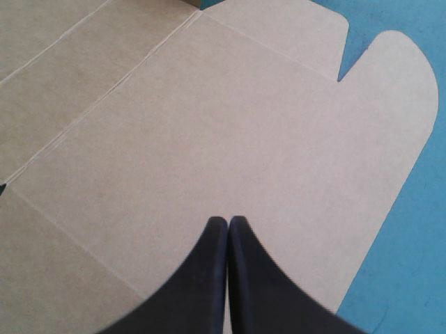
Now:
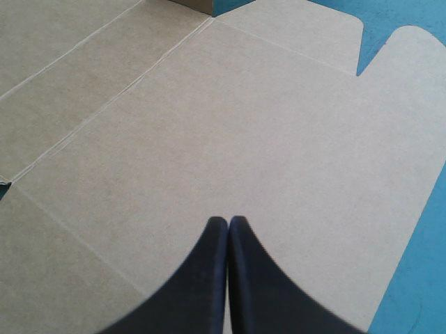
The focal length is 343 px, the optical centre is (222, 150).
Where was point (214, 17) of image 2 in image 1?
[202, 10]
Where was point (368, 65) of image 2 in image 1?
[349, 71]
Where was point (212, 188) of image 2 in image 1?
[198, 192]
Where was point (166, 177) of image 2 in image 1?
[155, 180]
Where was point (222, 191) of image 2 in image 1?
[207, 194]
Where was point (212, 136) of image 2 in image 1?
[199, 139]
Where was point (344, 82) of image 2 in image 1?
[325, 87]
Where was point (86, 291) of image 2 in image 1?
[83, 289]
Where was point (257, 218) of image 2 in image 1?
hidden
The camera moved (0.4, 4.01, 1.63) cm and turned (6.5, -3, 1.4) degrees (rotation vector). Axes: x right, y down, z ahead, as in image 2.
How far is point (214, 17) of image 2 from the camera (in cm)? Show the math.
Match in image 1: (202, 10)
Lens distortion: small
Corrected for the turn = (202, 10) rotated by (-6.5, 3, -1.4) degrees = (218, 54)
Parallax in y = 54 - 17 = 37 px
Pixels from centre = 54 - 150 = -96 px
Depth = (focal length × move down - pixels from centre × move ahead) / parallax = (343 × 4.01 - (-96) × 1.63) / 37 = (1375.43 - (-156.48)) / 37 = 1531.91 / 37 = 41.4 cm
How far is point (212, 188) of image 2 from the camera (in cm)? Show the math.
Match in image 1: (198, 192)
Lens distortion: small
Corrected for the turn = (198, 192) rotated by (-6.5, 3, -1.4) degrees = (217, 232)
Parallax in y = 232 - 188 = 44 px
Pixels from centre = 232 - 150 = 82 px
Depth = (focal length × move down - pixels from centre × move ahead) / parallax = (343 × 4.01 - 82 × 1.63) / 44 = (1375.43 - 133.66) / 44 = 1241.77 / 44 = 28.2 cm
